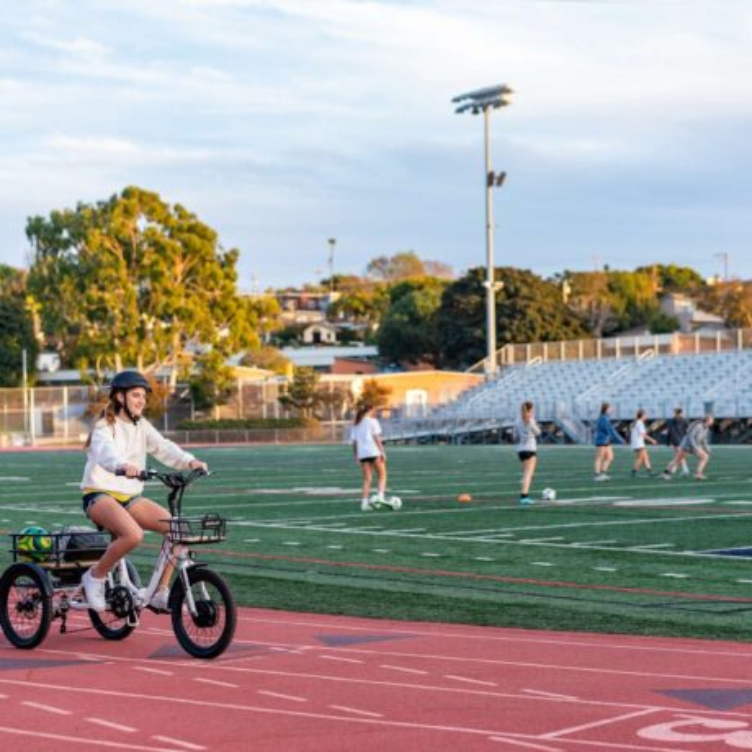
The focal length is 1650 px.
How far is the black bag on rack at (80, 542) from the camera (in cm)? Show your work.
Opposite edges: (58, 543), (109, 543)
True size ≈ 34.5 cm
Size in the image = 109 - 58 = 51 px
Depth = focal length * true size / size in the image = 1650 * 34.5 / 51 = 1116.2 cm
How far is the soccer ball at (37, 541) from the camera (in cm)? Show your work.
Opposite edges: (15, 543), (53, 543)
True size ≈ 25.7 cm
Size in the image = 53 - 15 = 38 px
Depth = focal length * true size / size in the image = 1650 * 25.7 / 38 = 1115.9 cm
